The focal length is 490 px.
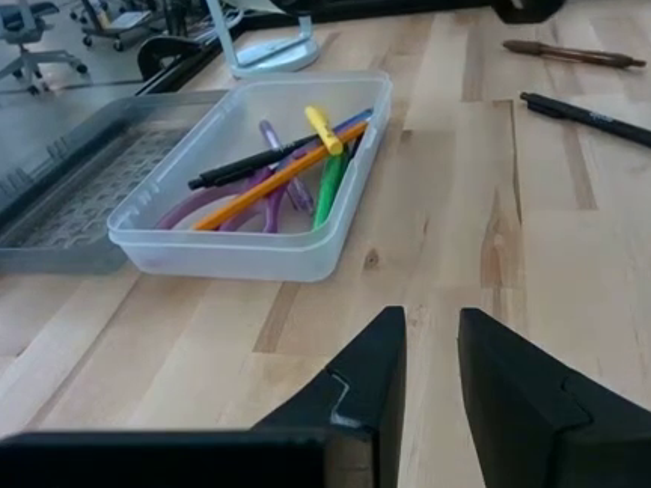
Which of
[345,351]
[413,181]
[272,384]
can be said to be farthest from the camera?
[413,181]

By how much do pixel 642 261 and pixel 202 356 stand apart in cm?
22.8

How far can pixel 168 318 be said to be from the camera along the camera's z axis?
280mm

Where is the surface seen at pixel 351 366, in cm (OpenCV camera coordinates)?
(0.4, 1.9, 7.6)

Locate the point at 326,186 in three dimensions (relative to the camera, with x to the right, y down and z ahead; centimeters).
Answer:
(0.1, -3.7, 31.7)

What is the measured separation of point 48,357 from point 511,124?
1.100ft

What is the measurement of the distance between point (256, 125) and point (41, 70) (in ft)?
11.917

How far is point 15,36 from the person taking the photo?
3.207 meters

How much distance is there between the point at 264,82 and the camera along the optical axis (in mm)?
417

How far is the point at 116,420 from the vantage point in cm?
23.4

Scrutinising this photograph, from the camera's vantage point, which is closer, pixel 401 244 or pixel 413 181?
pixel 401 244

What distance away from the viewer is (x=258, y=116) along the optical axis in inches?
16.60

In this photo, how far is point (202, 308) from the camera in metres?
0.280

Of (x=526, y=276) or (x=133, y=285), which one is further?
(x=133, y=285)

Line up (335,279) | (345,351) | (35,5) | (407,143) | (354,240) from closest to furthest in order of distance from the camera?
1. (345,351)
2. (335,279)
3. (354,240)
4. (407,143)
5. (35,5)

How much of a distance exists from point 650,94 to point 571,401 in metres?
0.389

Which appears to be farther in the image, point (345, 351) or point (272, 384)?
point (272, 384)

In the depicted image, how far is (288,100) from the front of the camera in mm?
416

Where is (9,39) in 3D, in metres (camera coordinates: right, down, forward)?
(-1.899, -1.241, 3.198)

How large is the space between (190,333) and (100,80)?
3462mm

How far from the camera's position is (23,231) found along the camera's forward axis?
14.72 inches

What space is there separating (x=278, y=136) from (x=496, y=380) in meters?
0.352

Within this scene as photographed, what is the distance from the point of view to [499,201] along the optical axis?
29.3 centimetres
